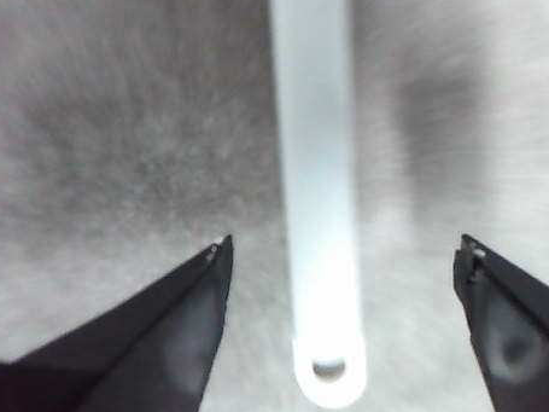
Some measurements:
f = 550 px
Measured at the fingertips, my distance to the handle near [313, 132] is 4.0 cm.
